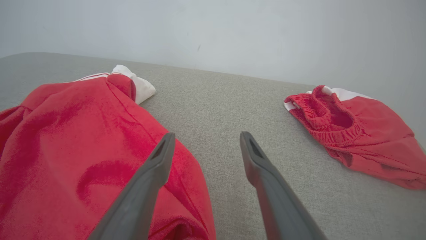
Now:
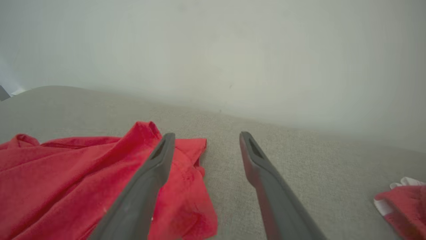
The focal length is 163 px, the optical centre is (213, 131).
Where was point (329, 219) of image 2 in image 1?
[243, 110]
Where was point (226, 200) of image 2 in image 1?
[178, 102]
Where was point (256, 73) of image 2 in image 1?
[212, 30]
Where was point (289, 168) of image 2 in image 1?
[225, 89]
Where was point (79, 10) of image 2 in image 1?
out of view
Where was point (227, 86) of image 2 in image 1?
[189, 43]
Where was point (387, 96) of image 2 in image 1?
[308, 52]
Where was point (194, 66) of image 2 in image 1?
[159, 22]
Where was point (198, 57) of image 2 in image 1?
[163, 14]
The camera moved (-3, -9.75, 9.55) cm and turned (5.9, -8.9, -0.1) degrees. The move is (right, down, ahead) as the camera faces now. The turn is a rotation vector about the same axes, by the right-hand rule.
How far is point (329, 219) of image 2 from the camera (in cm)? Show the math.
In image 1: (243, 110)
Lens distortion: small
With the camera's turn undone = (243, 110) rotated by (-5.9, 8.9, 0.1) degrees = (270, 126)
Shift in y = 126 − 219 = -93 px
Pixels from centre = 126 − 131 = -5 px
Depth = (focal length × move down − pixels from centre × move ahead) ÷ shift = (163 × (-9.75) − (-5) × 9.55) ÷ (-93) = (-1589.25 − (-47.75)) ÷ (-93) = -1541.5 ÷ (-93) = 16.6 cm
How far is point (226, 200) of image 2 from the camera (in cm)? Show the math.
In image 1: (178, 102)
Lens distortion: small
With the camera's turn undone = (178, 102) rotated by (-5.9, 8.9, 0.1) degrees = (204, 119)
Shift in y = 119 − 200 = -81 px
Pixels from centre = 119 − 131 = -12 px
Depth = (focal length × move down − pixels from centre × move ahead) ÷ shift = (163 × (-9.75) − (-12) × 9.55) ÷ (-81) = (-1589.25 − (-114.6)) ÷ (-81) = -1474.65 ÷ (-81) = 18.2 cm
